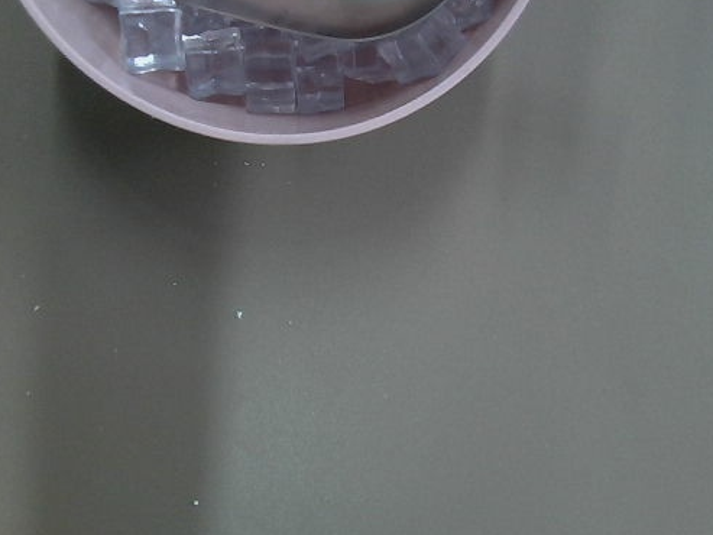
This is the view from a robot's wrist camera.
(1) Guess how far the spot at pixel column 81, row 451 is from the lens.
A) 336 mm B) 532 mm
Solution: A
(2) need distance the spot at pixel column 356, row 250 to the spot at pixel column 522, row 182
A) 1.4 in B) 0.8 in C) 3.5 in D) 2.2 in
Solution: C
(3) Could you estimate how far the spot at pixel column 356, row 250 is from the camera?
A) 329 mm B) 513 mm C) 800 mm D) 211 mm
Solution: A
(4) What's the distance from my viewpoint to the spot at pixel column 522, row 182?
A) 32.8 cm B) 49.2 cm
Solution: A
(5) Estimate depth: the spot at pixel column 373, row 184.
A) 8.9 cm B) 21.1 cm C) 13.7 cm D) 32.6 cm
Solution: D
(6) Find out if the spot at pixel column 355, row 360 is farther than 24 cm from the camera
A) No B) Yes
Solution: B
